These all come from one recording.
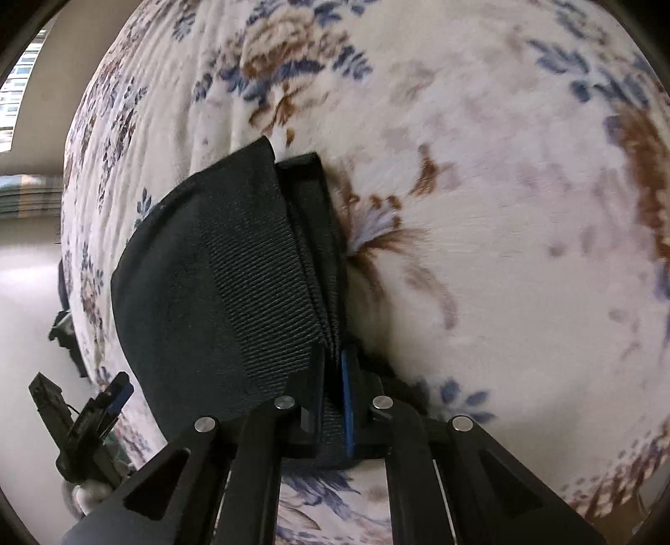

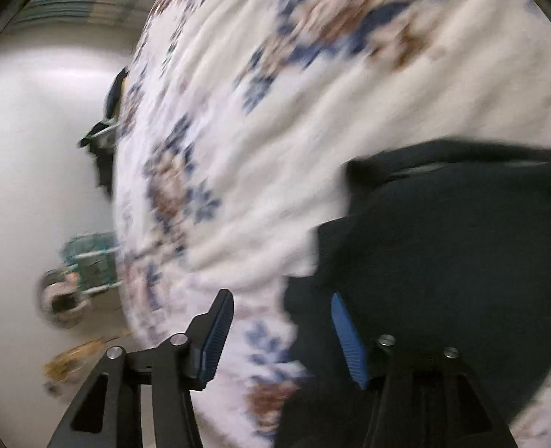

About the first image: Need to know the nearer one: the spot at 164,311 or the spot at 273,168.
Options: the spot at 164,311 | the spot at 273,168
the spot at 273,168
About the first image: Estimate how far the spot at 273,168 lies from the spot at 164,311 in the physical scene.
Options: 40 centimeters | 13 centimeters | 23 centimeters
13 centimeters
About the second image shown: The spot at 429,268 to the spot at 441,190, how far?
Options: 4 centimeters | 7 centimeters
4 centimeters
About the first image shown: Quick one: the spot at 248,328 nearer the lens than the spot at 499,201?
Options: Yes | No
No
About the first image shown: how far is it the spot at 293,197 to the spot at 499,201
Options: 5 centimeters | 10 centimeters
10 centimeters
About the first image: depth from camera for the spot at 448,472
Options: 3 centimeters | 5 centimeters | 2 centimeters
5 centimeters
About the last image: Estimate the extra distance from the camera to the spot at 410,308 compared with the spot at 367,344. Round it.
4 centimeters.
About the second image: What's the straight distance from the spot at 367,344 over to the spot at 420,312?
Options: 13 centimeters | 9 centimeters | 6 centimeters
6 centimeters
